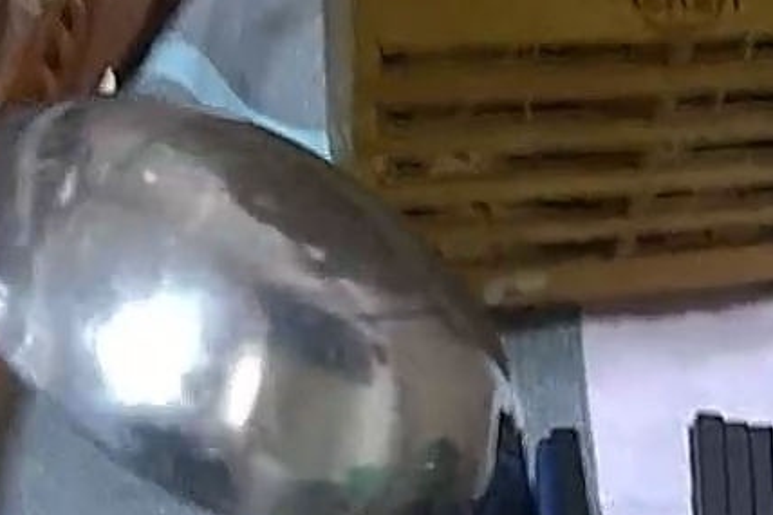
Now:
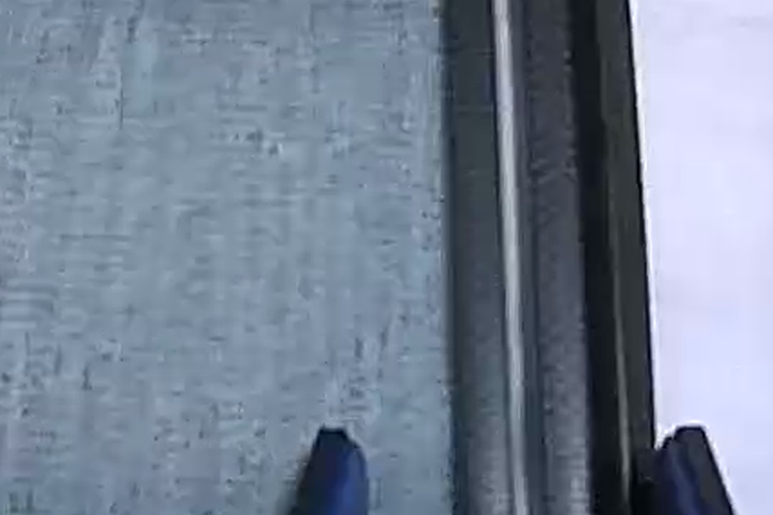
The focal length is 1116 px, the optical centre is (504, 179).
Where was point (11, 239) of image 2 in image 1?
out of view
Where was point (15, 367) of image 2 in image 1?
out of view
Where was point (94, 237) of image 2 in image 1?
out of view
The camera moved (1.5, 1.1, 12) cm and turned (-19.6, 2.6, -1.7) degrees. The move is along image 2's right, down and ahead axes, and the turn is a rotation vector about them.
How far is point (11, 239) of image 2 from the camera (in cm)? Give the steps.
Same point in image 1: out of view, so can't triangulate
Depth by eye ~ 13.0 cm
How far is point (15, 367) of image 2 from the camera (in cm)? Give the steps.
Same point in image 1: out of view, so can't triangulate
Depth by eye ~ 12.2 cm
